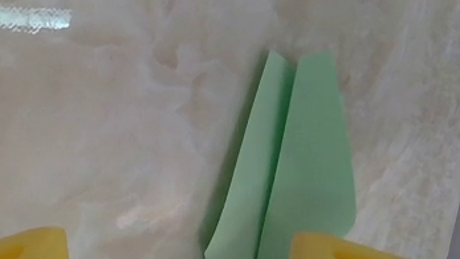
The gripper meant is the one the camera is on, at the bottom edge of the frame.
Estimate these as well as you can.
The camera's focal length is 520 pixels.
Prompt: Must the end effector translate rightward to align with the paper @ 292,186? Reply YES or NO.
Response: YES

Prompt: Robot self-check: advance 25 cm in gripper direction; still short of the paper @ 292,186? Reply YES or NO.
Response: NO

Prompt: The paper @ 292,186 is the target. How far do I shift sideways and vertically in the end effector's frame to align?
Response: right 6.1 cm, down 11.2 cm

